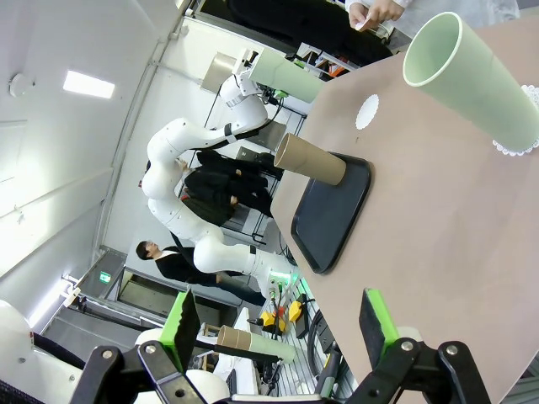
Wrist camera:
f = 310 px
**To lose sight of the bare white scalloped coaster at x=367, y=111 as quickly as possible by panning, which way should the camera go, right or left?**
left

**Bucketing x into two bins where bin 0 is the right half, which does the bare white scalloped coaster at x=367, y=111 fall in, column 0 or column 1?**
column 0

